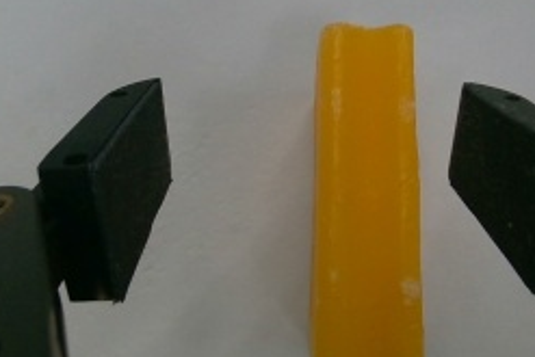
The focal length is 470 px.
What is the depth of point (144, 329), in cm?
18.8
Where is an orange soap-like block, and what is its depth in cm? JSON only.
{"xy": [367, 288], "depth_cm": 12.4}
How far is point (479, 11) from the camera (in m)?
0.219
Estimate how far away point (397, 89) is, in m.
0.140
